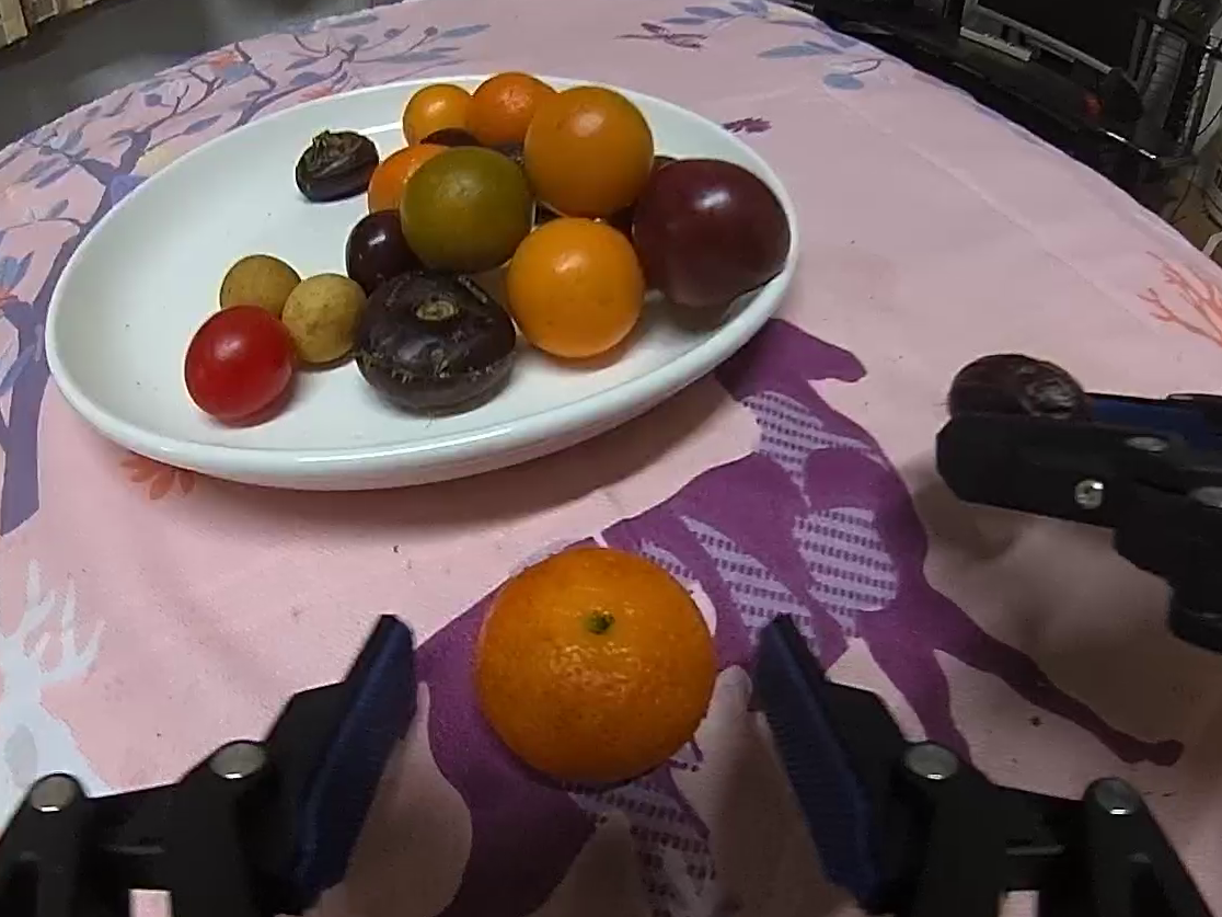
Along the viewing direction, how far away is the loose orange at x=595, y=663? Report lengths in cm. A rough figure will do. 11
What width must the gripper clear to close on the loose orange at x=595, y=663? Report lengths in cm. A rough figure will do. 4
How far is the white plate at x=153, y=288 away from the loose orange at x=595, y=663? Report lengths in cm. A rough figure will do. 22
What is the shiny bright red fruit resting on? The white plate
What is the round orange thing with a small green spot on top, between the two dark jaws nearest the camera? It is an orange citrus fruit, like a mandarin.
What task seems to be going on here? Picking up and sorting fruit with grippers
